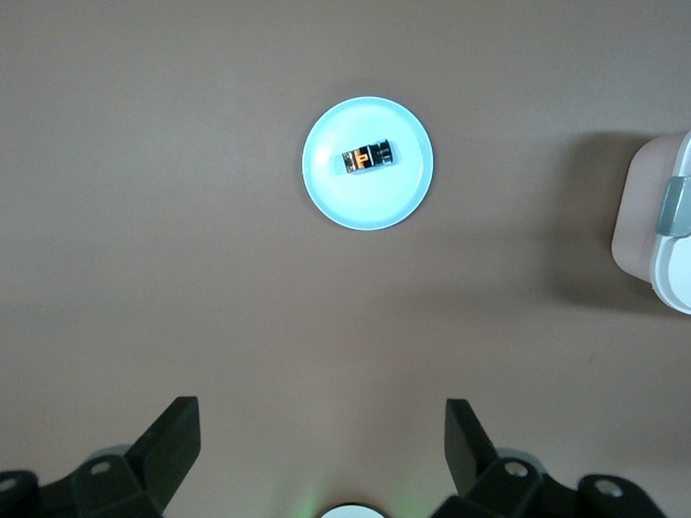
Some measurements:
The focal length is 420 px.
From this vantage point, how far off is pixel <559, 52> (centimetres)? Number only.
57.0
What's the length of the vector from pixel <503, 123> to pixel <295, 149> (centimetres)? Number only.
30.0
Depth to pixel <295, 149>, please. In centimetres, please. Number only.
61.1
